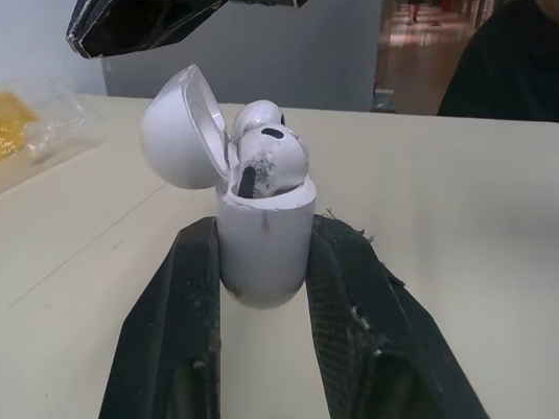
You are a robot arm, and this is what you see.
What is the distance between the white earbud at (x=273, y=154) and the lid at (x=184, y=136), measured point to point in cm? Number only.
1.7

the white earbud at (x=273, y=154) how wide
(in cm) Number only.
1.3

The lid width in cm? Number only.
1.9

